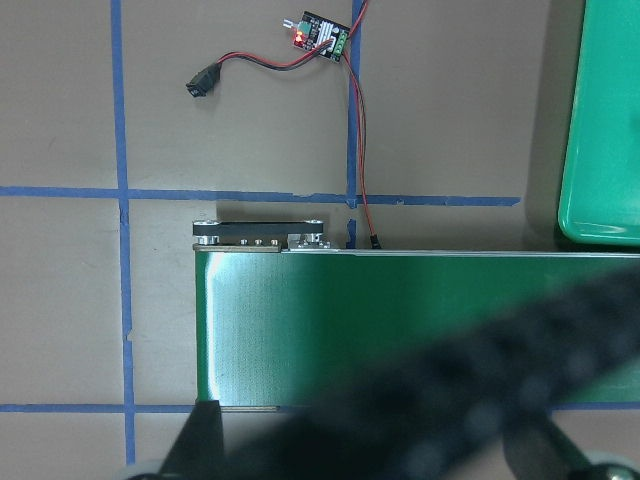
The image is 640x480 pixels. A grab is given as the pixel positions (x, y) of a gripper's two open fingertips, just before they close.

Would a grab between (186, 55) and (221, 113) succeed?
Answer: Yes

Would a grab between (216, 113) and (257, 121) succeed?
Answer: No

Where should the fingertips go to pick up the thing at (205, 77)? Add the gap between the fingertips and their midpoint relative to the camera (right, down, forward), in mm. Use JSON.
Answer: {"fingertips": [[191, 68], [219, 96]], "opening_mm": 39, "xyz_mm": [-118, -161, 469]}

